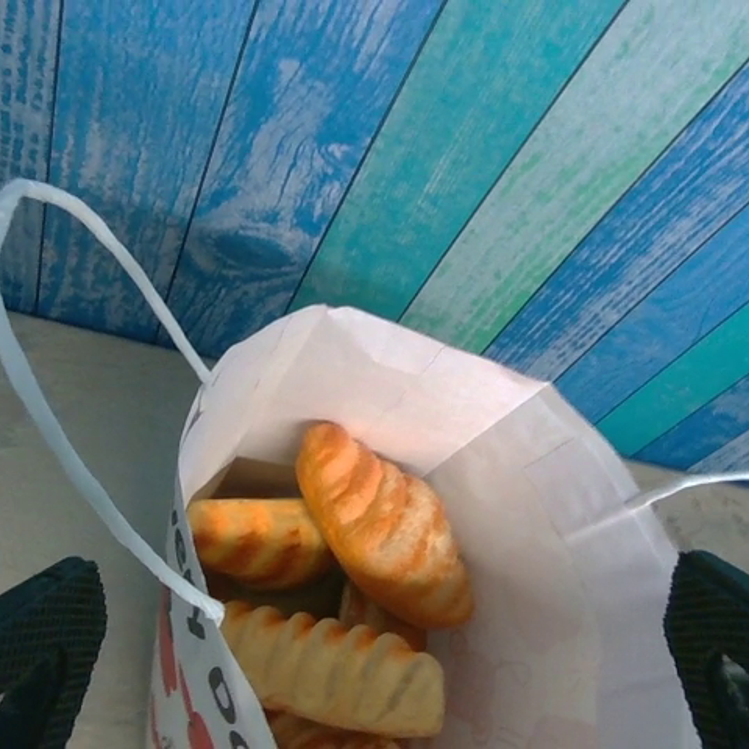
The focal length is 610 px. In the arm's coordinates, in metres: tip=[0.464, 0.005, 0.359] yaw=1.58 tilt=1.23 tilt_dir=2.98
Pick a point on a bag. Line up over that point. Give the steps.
Bag: pixel (534, 515)
Spot straight below the gripper: (238, 705)
Offset right in the picture ≈ 0.153 m
Offset up in the picture ≈ 0.115 m
Picture right, in the arm's axes = (cos(yaw), sin(yaw)) = (cos(1.58), sin(1.58)) = (-0.009, 1.000)
Picture up, in the arm's axes = (-sin(yaw), cos(yaw)) = (-1.000, -0.009)
Move = offset right · picture right + offset up · picture up = 0.153 · (-0.009, 1.000) + 0.115 · (-1.000, -0.009) = (-0.116, 0.152) m
New position = tip + move = (0.464, 0.005) + (-0.116, 0.152) = (0.348, 0.157) m
Distance to move = √((-0.116)² + 0.152²) = 0.191 m
Lined up already (within 0.02 m)? 0.191 ≥ 0.02, so no
